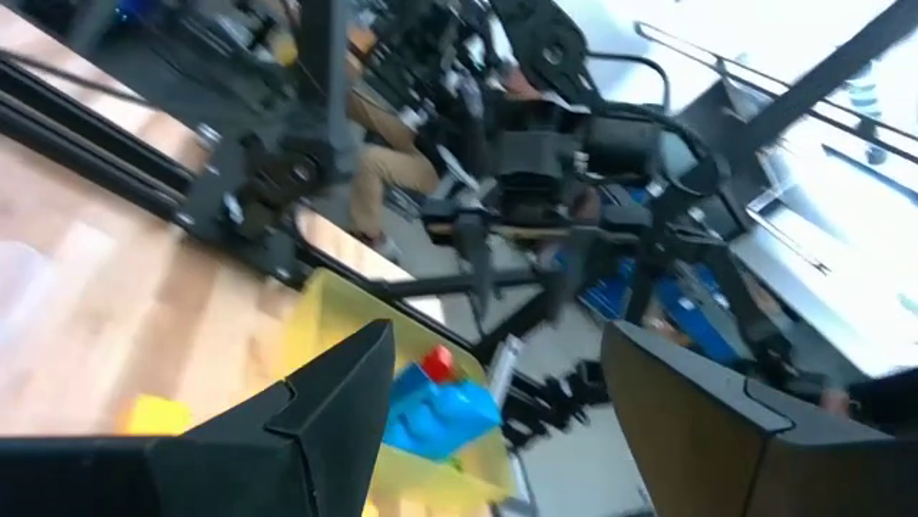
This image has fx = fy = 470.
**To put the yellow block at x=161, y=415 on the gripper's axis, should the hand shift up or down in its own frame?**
Down.

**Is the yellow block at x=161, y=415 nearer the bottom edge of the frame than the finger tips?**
Yes.

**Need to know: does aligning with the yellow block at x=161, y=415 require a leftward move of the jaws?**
Yes.

